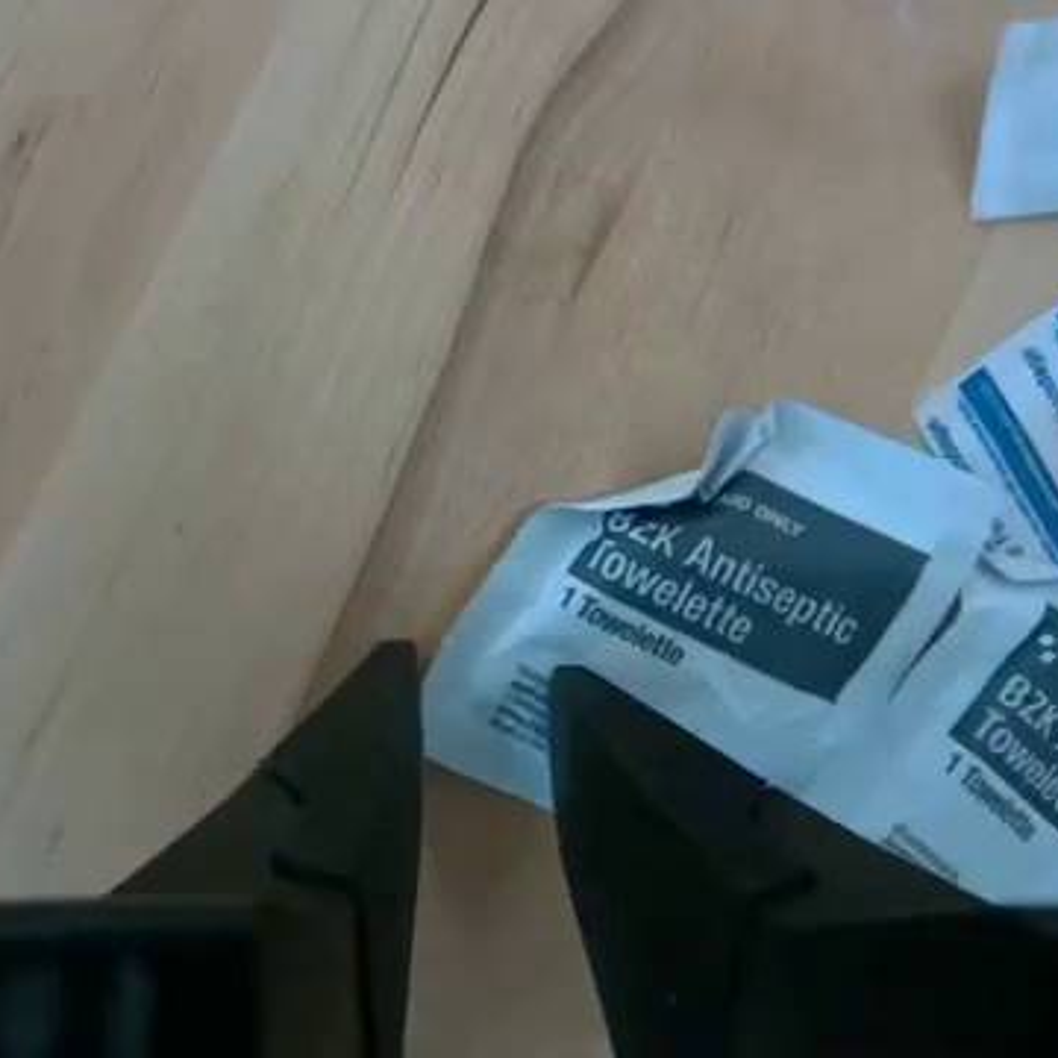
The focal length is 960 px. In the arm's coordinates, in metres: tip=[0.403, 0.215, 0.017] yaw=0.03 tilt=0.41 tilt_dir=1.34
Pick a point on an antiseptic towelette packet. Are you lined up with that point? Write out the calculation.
Antiseptic towelette packet: at (747, 601)
Going straight down, the gripper lands at: (490, 703)
Gap right in the image ≈ 0.028 m
Gap up in the image ≈ 0.012 m
Image right, in the arm's axes = (cos(yaw), sin(yaw)) = (cos(0.03), sin(0.03)) = (1.000, 0.030)
Image up, in the arm's axes = (-sin(yaw), cos(yaw)) = (-0.030, 1.000)
Move = gap right * image right + gap up * image up = 0.028 * (1.000, 0.030) + 0.012 * (-0.030, 1.000) = (0.028, 0.013) m
Goal = tip + move = (0.403, 0.215) + (0.028, 0.013) = (0.431, 0.228) m
Distance to move = sqrt(0.028^2 + 0.013^2) = 0.031 m
Lined up (within 0.02 m)? 0.031 >= 0.02, so no
